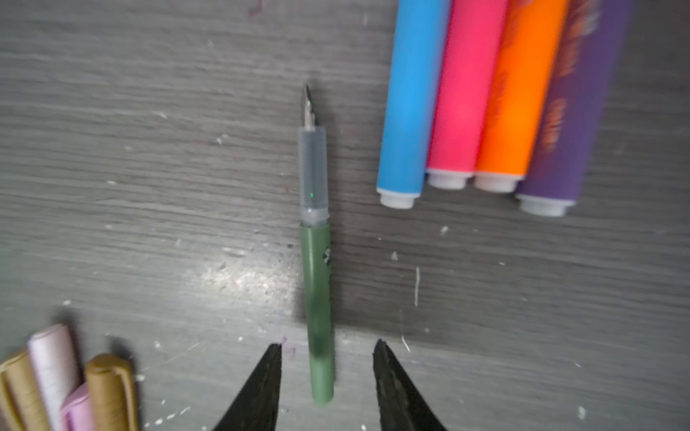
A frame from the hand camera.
[request] How much further from the lens than the point at (569, 111) is the point at (83, 194)? Use metres.
[reply] around 0.04 metres
[request] How far is the point at (460, 254) away from the point at (83, 194)? Use metres.
[reply] around 0.16 metres
[request] Depth to the point at (309, 330), please. Use metres.
[reply] around 0.10 metres
[request] The point at (460, 254): less than 0.041 metres from camera? (Y/N)
[reply] N
[request] I want the depth gap: how far behind the point at (564, 24) is the point at (97, 129)? Use metres.
[reply] around 0.03 metres
